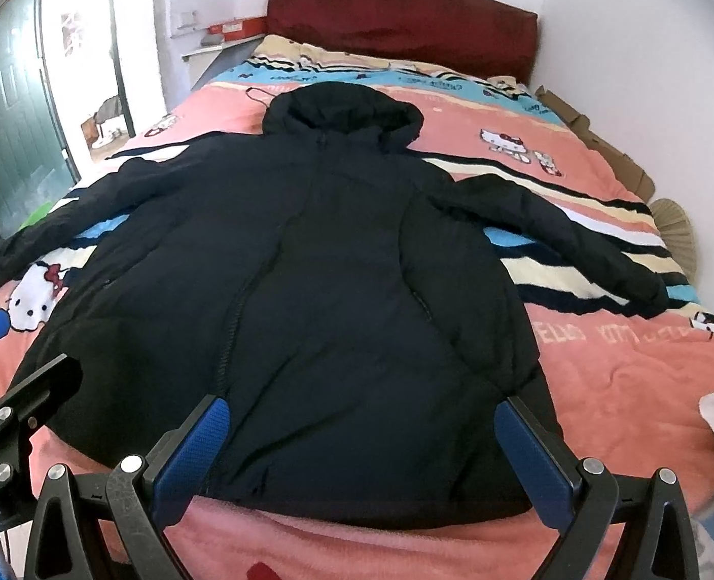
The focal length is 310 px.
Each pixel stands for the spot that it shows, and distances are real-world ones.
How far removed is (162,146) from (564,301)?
846mm

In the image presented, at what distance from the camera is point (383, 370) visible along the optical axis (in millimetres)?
204

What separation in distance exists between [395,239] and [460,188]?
18.3 cm

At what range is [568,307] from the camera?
321 mm

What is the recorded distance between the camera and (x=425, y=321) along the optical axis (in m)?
0.24

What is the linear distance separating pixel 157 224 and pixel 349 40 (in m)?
1.56

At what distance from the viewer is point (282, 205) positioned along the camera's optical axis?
41.0cm

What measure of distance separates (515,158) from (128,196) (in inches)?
32.58

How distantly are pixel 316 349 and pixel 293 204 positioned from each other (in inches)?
10.26

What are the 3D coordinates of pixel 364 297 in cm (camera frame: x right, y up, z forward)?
(0.6, -0.6, 25.3)

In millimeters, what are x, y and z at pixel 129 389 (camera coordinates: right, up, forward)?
(-181, -75, 189)

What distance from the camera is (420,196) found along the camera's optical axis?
0.45 m

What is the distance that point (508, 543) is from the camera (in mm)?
150

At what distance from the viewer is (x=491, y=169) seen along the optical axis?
1.952ft

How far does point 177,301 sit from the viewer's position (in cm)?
24.4

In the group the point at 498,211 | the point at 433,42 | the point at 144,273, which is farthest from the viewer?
the point at 433,42

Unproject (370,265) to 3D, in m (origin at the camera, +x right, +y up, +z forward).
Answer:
(0.013, 0.023, 0.296)

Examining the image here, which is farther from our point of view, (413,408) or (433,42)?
(433,42)

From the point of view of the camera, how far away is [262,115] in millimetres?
688

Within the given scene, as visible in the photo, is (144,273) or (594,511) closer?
(594,511)

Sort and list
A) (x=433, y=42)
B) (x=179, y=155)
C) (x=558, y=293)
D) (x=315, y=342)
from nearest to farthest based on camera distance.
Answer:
(x=315, y=342)
(x=558, y=293)
(x=179, y=155)
(x=433, y=42)

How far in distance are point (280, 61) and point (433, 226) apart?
1.37m

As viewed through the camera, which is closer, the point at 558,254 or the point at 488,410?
the point at 488,410
